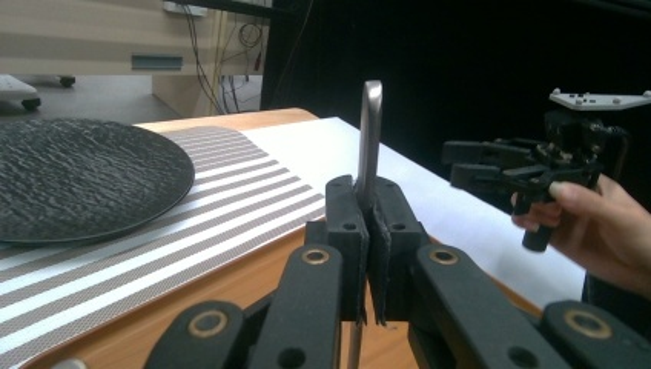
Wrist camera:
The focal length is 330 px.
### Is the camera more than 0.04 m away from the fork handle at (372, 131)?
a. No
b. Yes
b. Yes

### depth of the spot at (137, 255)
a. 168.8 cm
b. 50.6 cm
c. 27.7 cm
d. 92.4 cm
c. 27.7 cm

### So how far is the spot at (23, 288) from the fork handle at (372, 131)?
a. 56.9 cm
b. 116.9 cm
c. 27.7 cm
c. 27.7 cm

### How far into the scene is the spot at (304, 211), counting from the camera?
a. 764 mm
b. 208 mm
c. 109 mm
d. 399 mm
d. 399 mm

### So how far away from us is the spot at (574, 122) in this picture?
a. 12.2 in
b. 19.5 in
a. 12.2 in

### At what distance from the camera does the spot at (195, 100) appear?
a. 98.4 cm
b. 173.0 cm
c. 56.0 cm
b. 173.0 cm

